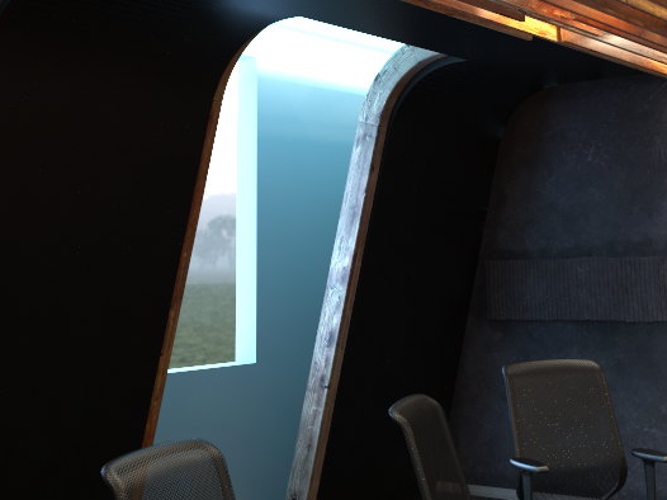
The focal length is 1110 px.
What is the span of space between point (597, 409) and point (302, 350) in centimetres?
327

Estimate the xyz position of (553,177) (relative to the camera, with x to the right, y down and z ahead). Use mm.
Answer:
(1695, -553, 8638)

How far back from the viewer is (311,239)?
351 inches

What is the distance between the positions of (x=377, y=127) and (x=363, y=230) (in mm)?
708

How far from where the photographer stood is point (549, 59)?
24.1ft

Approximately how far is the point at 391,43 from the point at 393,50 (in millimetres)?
287

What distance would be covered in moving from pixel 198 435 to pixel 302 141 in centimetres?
234

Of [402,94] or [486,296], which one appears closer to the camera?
[402,94]

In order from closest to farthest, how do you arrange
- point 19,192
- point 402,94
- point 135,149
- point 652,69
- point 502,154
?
point 19,192, point 135,149, point 652,69, point 402,94, point 502,154

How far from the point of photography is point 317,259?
29.4 ft

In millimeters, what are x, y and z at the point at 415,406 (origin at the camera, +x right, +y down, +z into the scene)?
(304, 561, 4340)

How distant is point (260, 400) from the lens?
8.43 m

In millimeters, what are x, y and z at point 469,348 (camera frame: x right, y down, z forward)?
(1073, 747, 9118)

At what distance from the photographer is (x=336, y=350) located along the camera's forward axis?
25.8 ft

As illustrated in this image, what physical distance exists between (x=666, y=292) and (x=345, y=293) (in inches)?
90.3

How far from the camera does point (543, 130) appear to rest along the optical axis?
8.68 metres

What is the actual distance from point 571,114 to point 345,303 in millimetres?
2336

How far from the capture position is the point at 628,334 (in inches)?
327

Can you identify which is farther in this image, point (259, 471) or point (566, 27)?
point (259, 471)

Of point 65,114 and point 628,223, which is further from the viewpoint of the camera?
point 628,223

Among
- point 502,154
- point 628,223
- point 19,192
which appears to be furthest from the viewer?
point 502,154

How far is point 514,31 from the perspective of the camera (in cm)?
589

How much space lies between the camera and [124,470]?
312 cm
